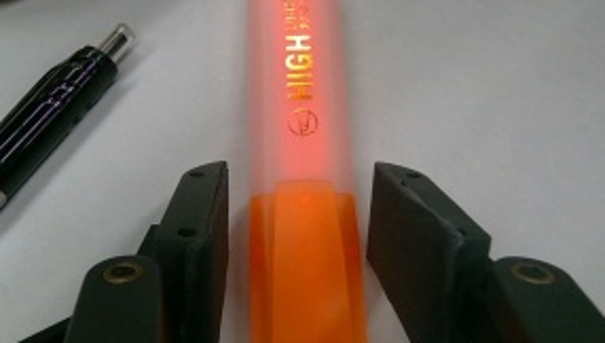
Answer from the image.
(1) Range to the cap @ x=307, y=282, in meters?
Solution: 0.09 meters
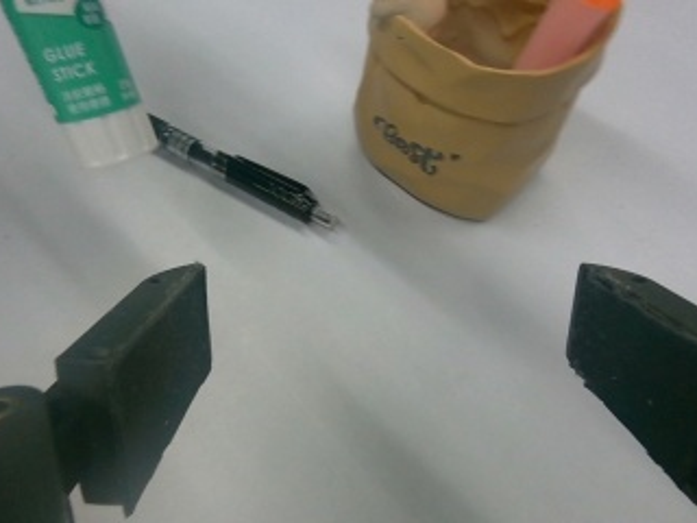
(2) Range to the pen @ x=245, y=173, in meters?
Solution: 0.20 meters
